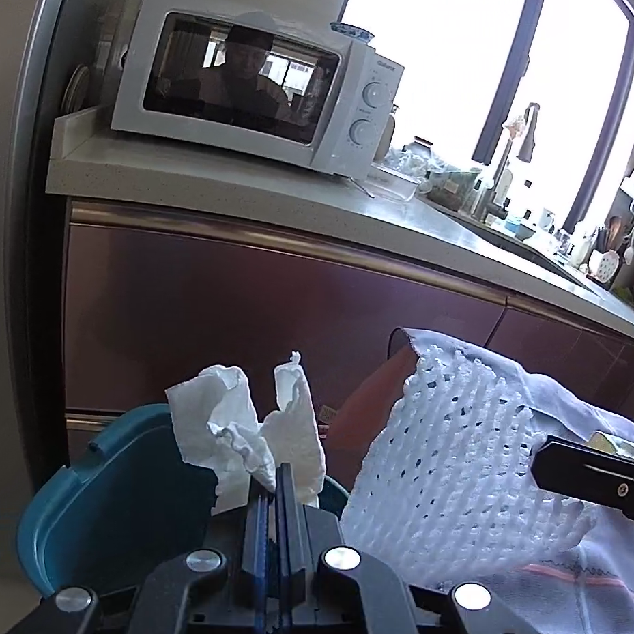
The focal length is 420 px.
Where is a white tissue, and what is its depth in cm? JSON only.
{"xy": [220, 435], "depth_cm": 12.1}
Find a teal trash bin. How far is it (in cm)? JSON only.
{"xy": [125, 509], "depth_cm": 31.0}
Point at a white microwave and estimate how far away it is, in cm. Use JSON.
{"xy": [212, 71], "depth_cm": 51.0}
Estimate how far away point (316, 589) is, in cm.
7.6
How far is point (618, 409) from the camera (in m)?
1.21
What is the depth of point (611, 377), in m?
1.00
